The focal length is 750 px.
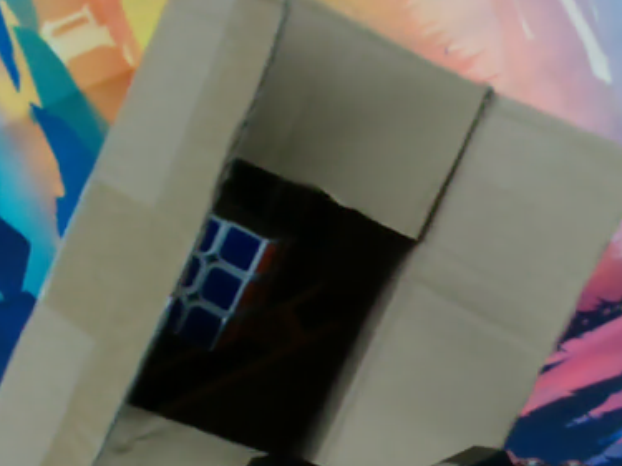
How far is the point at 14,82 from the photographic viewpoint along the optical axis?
400 mm

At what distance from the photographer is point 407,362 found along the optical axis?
25.2 centimetres

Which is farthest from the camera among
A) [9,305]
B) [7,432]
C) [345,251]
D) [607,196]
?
[9,305]

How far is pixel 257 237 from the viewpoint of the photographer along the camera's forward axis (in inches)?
12.65

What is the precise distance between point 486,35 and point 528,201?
0.171 m

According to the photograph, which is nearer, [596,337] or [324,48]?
[324,48]

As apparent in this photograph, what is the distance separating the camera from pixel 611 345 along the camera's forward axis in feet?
1.291

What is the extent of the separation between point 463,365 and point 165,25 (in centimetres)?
14.5

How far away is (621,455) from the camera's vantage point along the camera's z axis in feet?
1.304

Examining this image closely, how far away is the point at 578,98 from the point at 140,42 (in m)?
0.227

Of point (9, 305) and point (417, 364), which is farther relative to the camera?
point (9, 305)

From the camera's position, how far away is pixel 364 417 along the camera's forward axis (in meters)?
0.257

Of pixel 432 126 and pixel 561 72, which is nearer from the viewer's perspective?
pixel 432 126

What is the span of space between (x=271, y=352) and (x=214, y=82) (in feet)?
0.605

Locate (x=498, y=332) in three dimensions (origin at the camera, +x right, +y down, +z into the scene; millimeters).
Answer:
(62, 33, 241)

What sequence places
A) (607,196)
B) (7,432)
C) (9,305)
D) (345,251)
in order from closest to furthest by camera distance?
(607,196) → (7,432) → (345,251) → (9,305)

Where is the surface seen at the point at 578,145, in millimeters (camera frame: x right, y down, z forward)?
(87, -29, 239)

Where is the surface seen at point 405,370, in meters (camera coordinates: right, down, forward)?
(0.032, 0.047, 0.252)

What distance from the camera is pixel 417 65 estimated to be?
0.819 feet

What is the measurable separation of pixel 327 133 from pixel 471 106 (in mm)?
49

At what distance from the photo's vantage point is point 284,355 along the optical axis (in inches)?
14.96

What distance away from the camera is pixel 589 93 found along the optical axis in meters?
0.385
